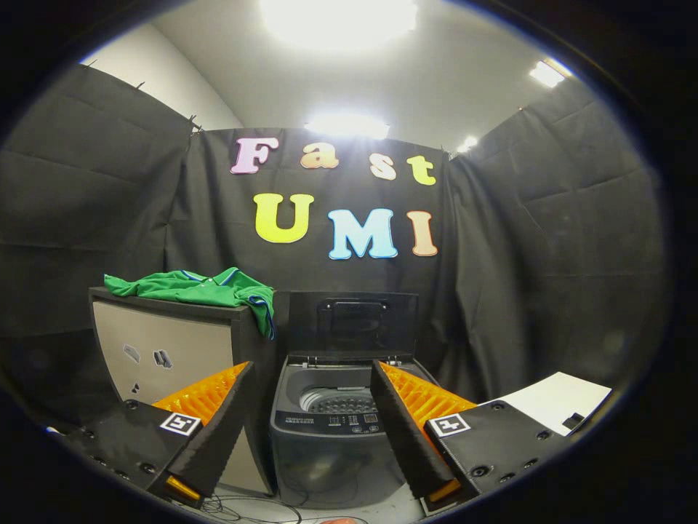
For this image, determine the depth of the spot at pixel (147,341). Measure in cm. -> Looks like 28.4 cm.
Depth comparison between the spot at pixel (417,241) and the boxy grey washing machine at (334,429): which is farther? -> The spot at pixel (417,241), I'd say.
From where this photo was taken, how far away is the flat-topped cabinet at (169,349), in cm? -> Around 28.8 cm.
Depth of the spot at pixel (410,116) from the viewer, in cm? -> Somewhere near 238.0 cm.
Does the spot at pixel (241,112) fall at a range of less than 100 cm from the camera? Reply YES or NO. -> NO.
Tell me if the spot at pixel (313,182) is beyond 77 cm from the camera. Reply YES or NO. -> YES.
